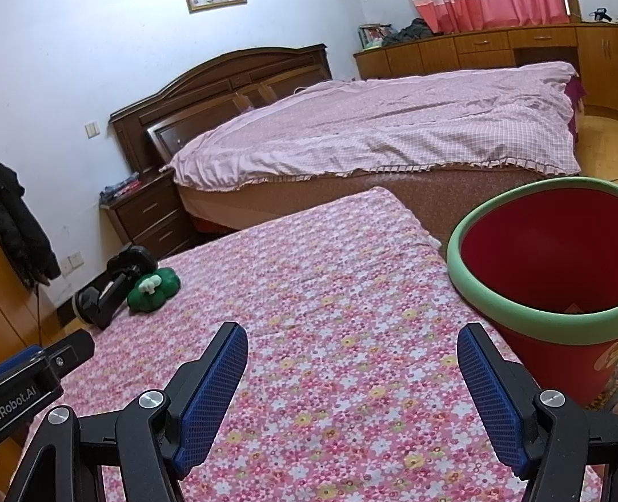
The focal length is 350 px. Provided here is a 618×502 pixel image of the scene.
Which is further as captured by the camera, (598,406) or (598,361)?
(598,406)

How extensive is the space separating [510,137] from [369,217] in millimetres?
517

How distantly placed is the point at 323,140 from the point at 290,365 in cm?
108.7

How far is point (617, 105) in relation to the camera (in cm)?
173.3

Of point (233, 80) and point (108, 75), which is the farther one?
point (233, 80)

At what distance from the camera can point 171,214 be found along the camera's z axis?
6.410 feet

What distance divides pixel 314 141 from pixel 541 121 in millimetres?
850

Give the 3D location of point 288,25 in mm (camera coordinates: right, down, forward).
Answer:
(-248, -2002, 2701)

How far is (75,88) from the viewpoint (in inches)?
66.03

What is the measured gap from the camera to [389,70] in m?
3.164

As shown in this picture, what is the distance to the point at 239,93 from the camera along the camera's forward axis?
2434mm

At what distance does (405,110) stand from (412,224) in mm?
1092

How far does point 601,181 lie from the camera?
31.0 cm

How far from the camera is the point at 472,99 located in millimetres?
1168

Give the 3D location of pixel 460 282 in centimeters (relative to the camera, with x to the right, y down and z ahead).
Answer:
(13.8, 3.0, 30.5)

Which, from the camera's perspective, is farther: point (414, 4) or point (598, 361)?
point (414, 4)

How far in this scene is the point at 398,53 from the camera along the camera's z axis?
9.864 feet

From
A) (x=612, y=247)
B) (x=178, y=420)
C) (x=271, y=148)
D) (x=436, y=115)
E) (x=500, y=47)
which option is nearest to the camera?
(x=178, y=420)

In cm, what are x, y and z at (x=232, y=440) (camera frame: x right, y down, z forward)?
(-6.6, 15.3, 25.4)

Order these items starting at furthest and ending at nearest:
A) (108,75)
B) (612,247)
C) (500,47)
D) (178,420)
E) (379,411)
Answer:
(500,47), (108,75), (612,247), (379,411), (178,420)

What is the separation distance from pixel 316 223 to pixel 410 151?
53.4 cm

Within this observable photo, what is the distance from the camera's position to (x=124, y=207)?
1.764 metres

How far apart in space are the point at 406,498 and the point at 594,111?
312.6 centimetres
